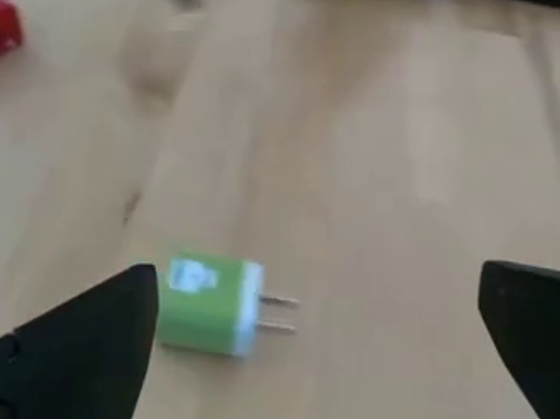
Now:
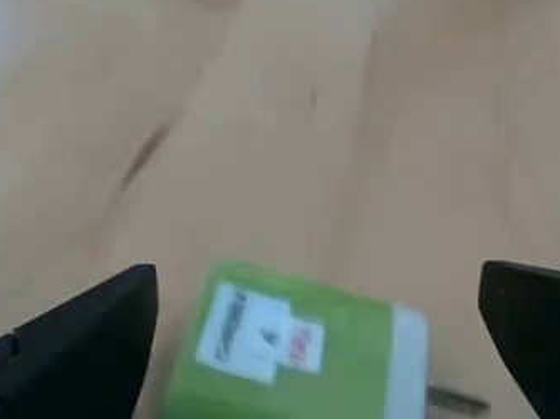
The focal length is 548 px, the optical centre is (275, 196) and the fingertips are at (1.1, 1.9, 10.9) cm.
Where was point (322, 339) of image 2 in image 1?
[217, 275]
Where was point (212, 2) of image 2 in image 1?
[155, 111]
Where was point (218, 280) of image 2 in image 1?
[173, 257]
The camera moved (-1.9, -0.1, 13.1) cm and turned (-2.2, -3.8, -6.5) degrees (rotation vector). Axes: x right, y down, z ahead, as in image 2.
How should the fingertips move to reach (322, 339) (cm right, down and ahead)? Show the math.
In image 1: (217, 275)
Lens distortion: small
Corrected for the turn = (217, 275) rotated by (2.2, 3.8, 6.5) degrees = (246, 248)
Shift in y = 248 - 339 = -91 px
Pixels from centre = 248 - 196 = 52 px
Depth = (focal length * move down - pixels from centre * move ahead) / shift = (548 * (-0.1) - 52 * 13.1) / (-91) = (-54.8 - 681.2) / (-91) = -736 / (-91) = 8.1 cm
Right of the camera = (x - centre x) * depth / focal length = (322 - 275) * 8.1 / 548 = 0.7 cm
Down from the camera = (y - centre y) * depth / focal length = (339 - 196) * 8.1 / 548 = 2.1 cm
From the fingertips = (right, down, depth) - fingertips = (0.7, 2.1, 8.1) - (1.1, 1.9, 10.9) = (-0.4, 0.2, -2.8) cm
If I closed now, would that point be between the fingertips? maybe
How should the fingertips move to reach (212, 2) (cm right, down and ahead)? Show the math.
In image 1: (155, 111)
Lens distortion: small
Corrected for the turn = (155, 111) rotated by (2.2, 3.8, 6.5) degrees = (203, 79)
Shift in y = 79 - 2 = 77 px
Pixels from centre = 79 - 196 = -117 px
Depth = (focal length * move down - pixels from centre * move ahead) / shift = (548 * (-0.1) - (-117) * 13.1) / 77 = (-54.8 - (-1532.7)) / 77 = 1477.9 / 77 = 19.2 cm
Right of the camera = (x - centre x) * depth / focal length = (212 - 275) * 19.2 / 548 = -2.2 cm
Down from the camera = (y - centre y) * depth / focal length = (2 - 196) * 19.2 / 548 = -6.8 cm
From the fingertips = (right, down, depth) - fingertips = (-2.2, -6.8, 19.2) - (1.1, 1.9, 10.9) = (-3.3, -8.7, 8.3) cm
If I closed now, would that point be between the fingertips? no
